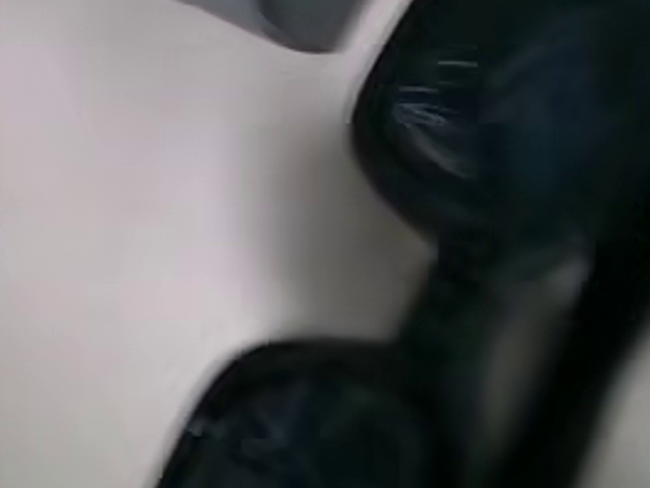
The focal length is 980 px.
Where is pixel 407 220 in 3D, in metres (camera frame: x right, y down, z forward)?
(0.011, -0.003, 0.129)

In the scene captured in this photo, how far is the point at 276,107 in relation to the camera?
0.476 feet

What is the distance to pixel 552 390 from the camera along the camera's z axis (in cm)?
11.1

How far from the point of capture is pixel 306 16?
14.0 centimetres

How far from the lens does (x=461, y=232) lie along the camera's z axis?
120 millimetres

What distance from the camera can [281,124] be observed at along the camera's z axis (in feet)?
0.473

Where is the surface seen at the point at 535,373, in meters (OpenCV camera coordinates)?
(0.023, 0.014, 0.111)

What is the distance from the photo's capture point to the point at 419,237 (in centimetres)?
12.8

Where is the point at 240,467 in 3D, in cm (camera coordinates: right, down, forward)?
(-1.0, 2.7, 12.0)

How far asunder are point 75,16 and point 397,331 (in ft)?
0.288

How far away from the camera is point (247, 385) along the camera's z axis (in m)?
0.125

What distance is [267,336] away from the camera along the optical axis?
0.135m

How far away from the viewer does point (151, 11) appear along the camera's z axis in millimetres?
162
